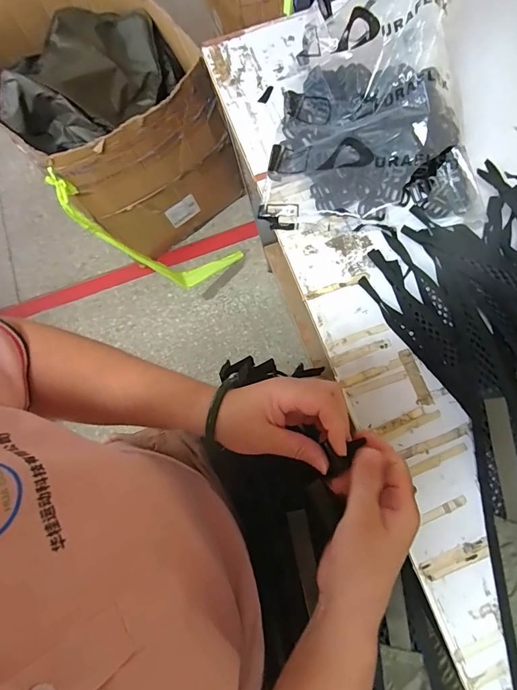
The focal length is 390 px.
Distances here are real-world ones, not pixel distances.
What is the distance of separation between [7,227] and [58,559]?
5.190 ft

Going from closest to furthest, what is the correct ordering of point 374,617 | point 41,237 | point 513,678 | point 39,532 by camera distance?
point 39,532, point 374,617, point 513,678, point 41,237

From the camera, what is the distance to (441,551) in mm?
388

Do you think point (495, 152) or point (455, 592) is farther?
point (495, 152)

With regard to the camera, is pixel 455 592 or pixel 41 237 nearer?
pixel 455 592

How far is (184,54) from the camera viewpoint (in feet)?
3.501

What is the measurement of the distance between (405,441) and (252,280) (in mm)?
936

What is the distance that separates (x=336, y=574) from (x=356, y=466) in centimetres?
7.8

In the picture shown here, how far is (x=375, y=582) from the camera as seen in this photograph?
0.893ft

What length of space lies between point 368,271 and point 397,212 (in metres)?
0.090

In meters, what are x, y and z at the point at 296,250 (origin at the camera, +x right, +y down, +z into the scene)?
(0.052, -0.124, 0.493)

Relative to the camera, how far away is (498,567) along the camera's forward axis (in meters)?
0.374

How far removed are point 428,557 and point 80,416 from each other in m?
0.367

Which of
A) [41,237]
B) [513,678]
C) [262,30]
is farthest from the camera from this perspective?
[41,237]

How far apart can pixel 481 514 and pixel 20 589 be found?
397mm

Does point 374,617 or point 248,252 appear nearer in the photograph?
point 374,617

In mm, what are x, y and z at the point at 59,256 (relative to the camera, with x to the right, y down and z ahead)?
(-674, -312, 1396)

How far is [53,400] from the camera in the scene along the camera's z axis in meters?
0.354

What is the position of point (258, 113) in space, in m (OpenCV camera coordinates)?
(0.003, -0.339, 0.549)

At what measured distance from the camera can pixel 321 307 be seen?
0.470 metres

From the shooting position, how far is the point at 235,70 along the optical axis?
22.49 inches

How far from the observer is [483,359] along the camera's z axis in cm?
39.6

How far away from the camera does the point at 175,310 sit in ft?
4.250
